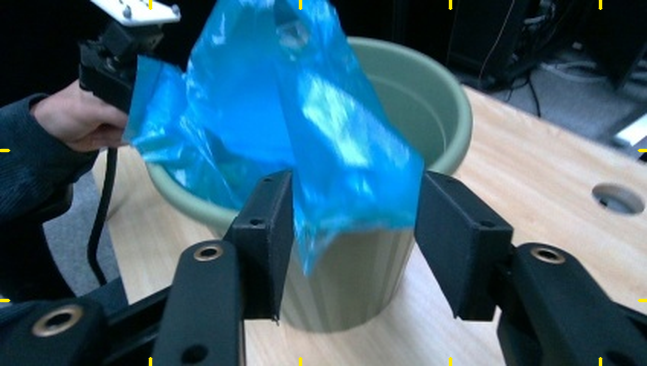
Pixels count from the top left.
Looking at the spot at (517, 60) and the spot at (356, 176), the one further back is the spot at (517, 60).
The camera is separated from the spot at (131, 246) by 15.8 in.
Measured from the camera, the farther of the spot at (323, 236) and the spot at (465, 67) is the spot at (465, 67).
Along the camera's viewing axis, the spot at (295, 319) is 11.5 in out.
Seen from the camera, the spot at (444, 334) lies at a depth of 11.8 in.
